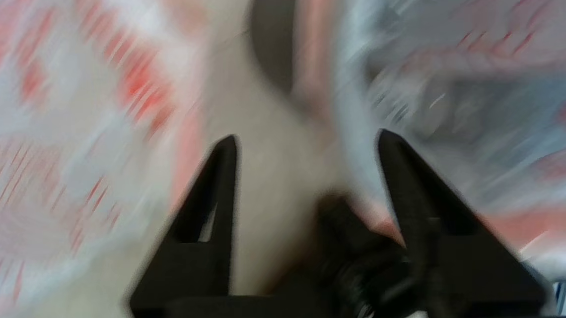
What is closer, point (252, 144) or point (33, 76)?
point (33, 76)

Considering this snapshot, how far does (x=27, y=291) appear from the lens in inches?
13.25

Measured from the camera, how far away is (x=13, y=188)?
27.7 centimetres

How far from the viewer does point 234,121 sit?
0.45 metres

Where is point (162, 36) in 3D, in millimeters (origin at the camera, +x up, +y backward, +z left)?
(92, -241, 91)

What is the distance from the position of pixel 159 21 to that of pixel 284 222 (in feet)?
1.24

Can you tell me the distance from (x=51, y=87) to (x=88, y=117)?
0.05 m

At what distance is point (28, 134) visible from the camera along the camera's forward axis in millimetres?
280

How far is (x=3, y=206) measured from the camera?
28.0cm

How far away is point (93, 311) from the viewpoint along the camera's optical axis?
46.9cm

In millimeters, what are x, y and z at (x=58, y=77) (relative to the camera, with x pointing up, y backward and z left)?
(71, -278, 195)

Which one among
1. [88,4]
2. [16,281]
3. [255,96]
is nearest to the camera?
[88,4]

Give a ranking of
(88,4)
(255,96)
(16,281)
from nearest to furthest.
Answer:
(88,4)
(16,281)
(255,96)

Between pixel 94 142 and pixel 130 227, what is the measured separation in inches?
3.70

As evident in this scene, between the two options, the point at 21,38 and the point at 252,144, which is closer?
the point at 21,38

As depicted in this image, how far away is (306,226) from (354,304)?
20.6cm

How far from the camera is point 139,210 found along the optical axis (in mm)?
312

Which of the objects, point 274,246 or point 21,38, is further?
point 274,246

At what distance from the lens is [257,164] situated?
0.48 meters

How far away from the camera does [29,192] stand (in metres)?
0.28

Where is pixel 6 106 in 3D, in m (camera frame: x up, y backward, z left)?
(0.046, -0.285, 0.247)

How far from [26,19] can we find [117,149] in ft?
0.45

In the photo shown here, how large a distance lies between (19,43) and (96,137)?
0.11 meters
